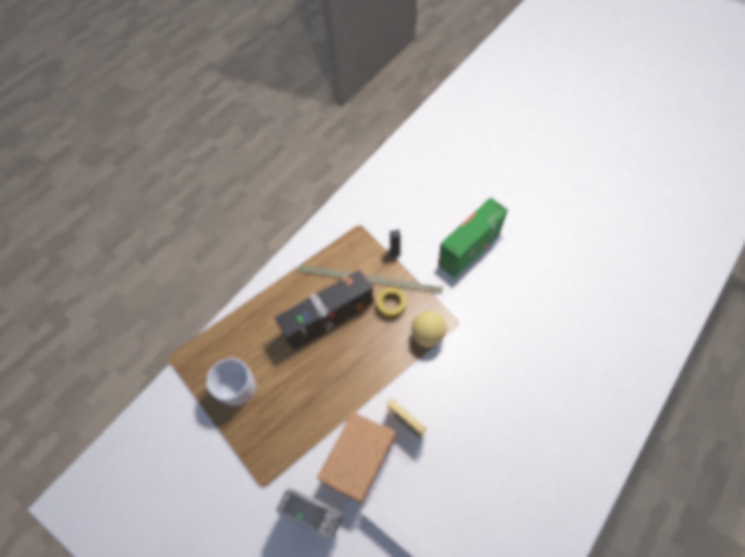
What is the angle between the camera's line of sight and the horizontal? about 60 degrees
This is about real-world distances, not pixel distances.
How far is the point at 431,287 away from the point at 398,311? about 7.9 centimetres
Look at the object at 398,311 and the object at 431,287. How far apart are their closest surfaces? about 1.2 centimetres
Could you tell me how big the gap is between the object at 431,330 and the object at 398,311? about 2.9 centimetres
